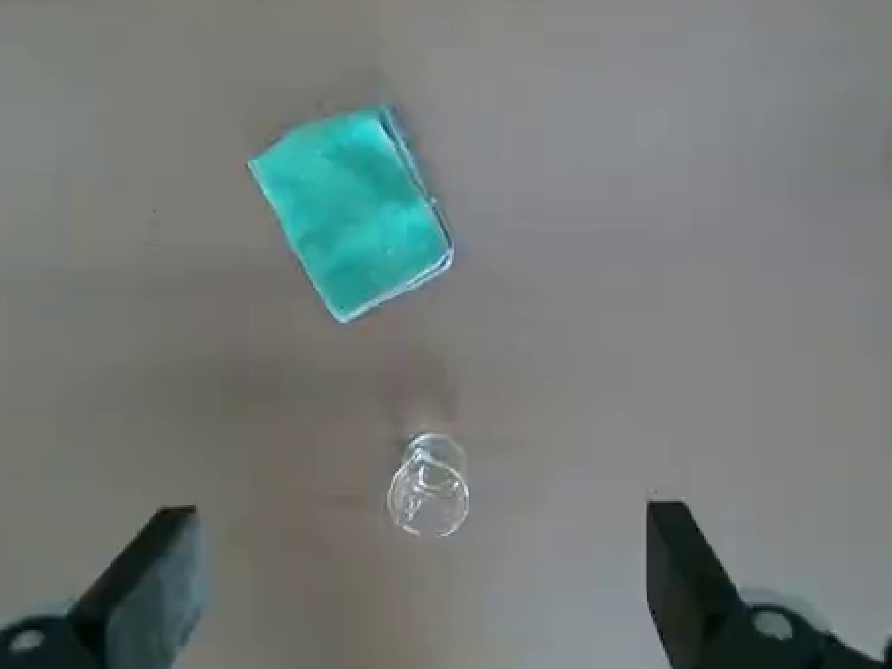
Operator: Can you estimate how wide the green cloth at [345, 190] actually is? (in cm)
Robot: 11.4 centimetres, roughly.
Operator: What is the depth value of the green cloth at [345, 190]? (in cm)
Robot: Approximately 58.8 centimetres.
